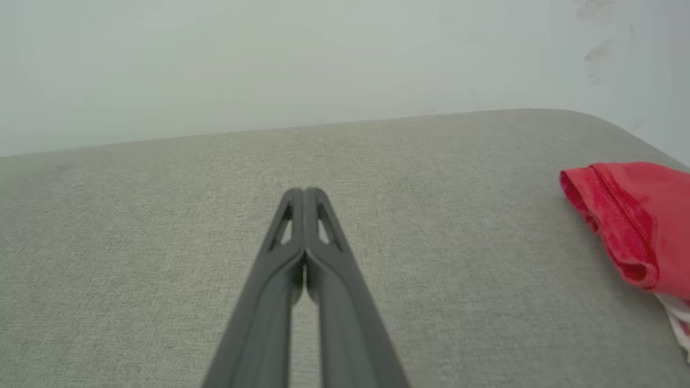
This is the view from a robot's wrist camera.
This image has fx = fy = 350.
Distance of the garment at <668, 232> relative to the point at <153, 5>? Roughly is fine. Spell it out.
Sixty-nine centimetres.
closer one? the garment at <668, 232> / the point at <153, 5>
The garment at <668, 232>.
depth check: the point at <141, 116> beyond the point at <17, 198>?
Yes.
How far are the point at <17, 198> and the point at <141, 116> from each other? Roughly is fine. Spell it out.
Thirty-four centimetres.
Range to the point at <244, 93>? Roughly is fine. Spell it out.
Sixty-three centimetres.
